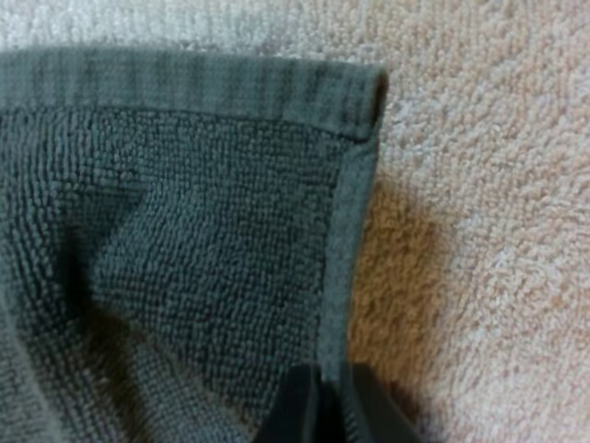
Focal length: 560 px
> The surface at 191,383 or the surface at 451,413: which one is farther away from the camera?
surface at 451,413
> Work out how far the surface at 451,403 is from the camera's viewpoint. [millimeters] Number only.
161
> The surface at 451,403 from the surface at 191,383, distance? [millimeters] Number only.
74
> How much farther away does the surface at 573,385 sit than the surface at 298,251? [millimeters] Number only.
24
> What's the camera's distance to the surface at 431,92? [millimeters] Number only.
152
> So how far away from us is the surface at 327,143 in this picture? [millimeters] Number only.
138
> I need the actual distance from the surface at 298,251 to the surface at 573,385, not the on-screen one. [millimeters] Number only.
91
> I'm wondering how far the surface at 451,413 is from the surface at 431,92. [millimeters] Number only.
90
